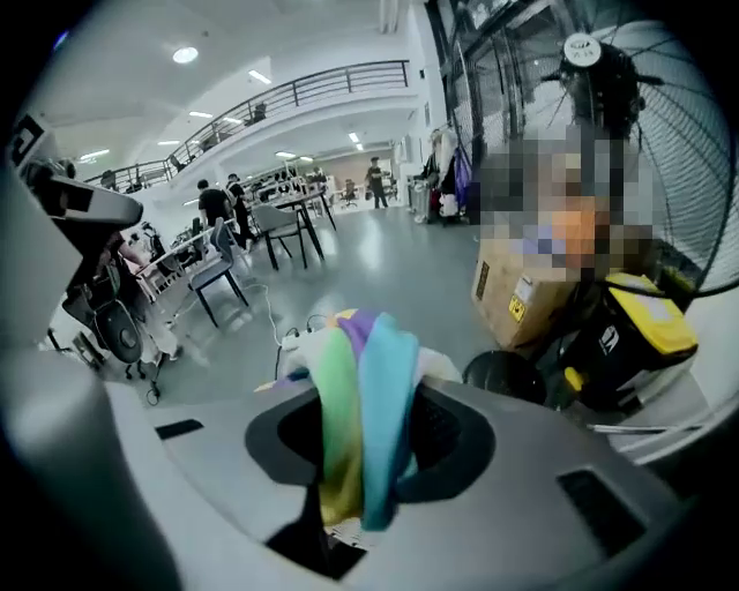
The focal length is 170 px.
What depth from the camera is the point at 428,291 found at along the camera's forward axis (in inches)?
48.67

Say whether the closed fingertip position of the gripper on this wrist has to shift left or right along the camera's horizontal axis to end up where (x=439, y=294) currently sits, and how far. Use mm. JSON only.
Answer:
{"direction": "right", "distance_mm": 482}

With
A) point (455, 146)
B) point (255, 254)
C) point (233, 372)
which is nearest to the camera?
point (233, 372)

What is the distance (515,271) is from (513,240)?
0.237 m

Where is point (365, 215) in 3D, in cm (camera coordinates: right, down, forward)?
(-14.9, -161.7, 367.2)

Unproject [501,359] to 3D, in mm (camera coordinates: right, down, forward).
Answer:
(618, 341, 684)

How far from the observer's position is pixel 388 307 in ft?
3.826

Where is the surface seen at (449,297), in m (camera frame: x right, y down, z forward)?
(0.539, 0.062, 1.148)

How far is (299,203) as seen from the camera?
65.53 inches

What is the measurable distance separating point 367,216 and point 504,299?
331.8 cm

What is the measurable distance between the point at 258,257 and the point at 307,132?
3.498m

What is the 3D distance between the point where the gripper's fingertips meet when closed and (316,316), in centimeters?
117.0

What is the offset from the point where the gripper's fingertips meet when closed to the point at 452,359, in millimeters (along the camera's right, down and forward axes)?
(401, 299, 674)

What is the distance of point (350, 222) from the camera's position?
3.352 m

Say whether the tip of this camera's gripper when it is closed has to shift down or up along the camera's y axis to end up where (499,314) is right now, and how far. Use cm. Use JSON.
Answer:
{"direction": "down", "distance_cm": 7.9}

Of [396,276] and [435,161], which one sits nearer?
[396,276]

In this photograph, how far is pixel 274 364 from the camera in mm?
906

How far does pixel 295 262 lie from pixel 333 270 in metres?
0.688

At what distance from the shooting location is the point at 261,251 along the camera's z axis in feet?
9.470

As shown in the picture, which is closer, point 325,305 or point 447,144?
point 325,305

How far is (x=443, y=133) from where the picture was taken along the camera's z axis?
68.55 inches

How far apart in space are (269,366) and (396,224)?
8.467 feet

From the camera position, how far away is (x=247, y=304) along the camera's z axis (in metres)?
1.463

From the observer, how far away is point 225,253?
119.0cm

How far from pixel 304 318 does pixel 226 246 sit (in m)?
0.918

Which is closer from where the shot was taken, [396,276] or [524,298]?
[524,298]

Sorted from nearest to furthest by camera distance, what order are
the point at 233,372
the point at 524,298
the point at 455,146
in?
the point at 524,298 → the point at 233,372 → the point at 455,146
